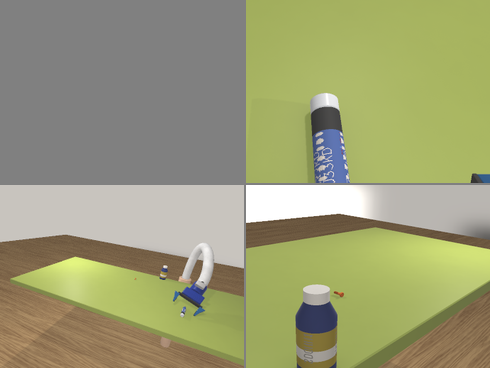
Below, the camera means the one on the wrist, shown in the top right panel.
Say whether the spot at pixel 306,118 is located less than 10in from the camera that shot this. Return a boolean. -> true
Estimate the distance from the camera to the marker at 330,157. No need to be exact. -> I'd say 5in.
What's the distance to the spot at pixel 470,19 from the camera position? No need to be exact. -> Around 12in.
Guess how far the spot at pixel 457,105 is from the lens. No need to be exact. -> Maybe 8in.
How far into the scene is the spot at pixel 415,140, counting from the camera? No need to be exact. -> Looks like 7in.
